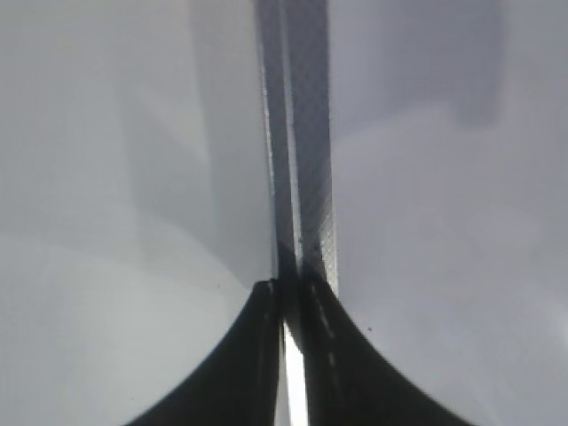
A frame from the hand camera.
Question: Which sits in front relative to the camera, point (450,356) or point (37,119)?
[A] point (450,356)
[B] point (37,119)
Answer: B

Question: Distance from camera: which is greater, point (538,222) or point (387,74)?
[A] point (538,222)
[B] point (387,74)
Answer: A

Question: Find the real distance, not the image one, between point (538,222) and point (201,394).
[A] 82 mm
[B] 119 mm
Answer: B

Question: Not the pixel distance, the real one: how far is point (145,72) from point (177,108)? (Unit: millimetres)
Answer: 11 mm

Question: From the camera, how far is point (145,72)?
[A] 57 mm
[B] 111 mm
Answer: B

